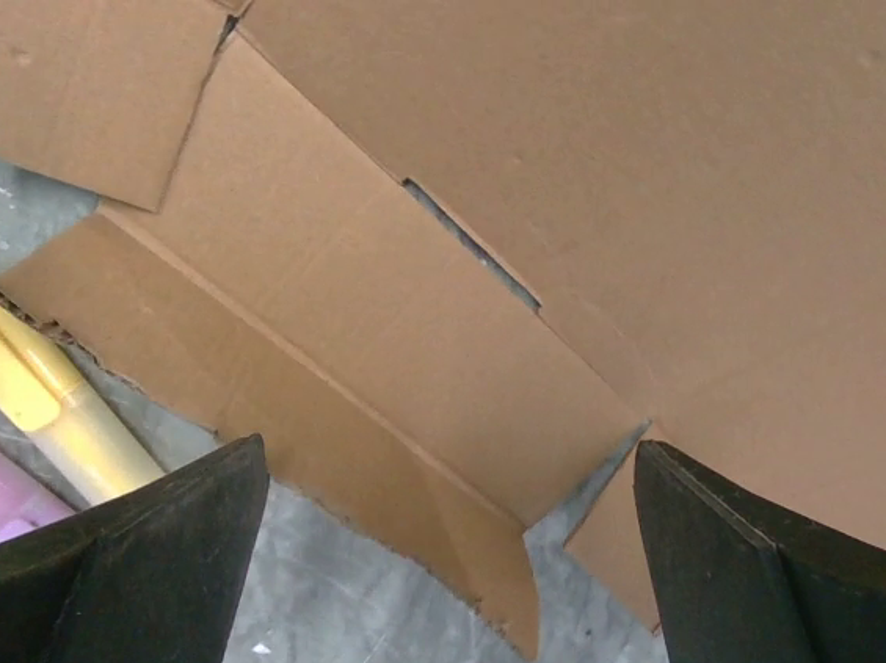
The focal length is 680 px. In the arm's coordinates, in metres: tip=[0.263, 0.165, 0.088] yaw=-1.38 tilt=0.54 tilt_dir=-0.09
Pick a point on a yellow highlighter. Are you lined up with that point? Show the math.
Yellow highlighter: at (11, 361)
Going straight down, the gripper lands at: (419, 345)
Gap right in the image ≈ -0.117 m
Gap up in the image ≈ 0.007 m (measured in the arm's xy plane; from this camera angle, the point appears below the landing spot)
Image right, in the arm's axes = (cos(yaw), sin(yaw)) = (cos(-1.38), sin(-1.38)) = (0.190, -0.982)
Image up, in the arm's axes = (-sin(yaw), cos(yaw)) = (0.982, 0.190)
Move = gap right × image right + gap up × image up = -0.117 × (0.190, -0.982) + 0.007 × (0.982, 0.190) = (-0.015, 0.116) m
New position = tip + move = (0.263, 0.165) + (-0.015, 0.116) = (0.248, 0.281) m
Length of the move = √((-0.015)² + 0.116²) = 0.117 m
Lined up (within 0.02 m)? 0.117 ≥ 0.02, so no
